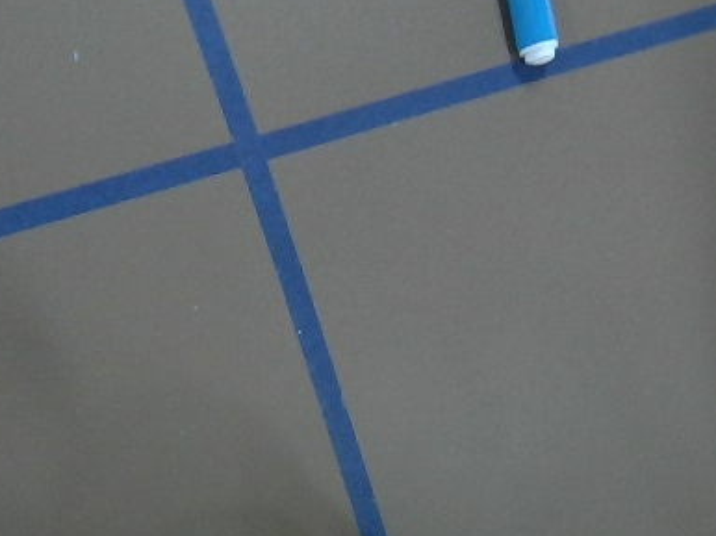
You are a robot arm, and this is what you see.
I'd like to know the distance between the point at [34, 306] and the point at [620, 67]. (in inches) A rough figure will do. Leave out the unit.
10
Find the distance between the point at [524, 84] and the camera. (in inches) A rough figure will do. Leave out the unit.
14
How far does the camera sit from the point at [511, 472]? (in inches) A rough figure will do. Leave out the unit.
14
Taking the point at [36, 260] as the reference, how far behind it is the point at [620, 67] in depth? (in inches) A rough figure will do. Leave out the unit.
2
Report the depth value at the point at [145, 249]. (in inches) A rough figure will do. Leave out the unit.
12
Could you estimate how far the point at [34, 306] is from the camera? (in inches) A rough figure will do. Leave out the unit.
12
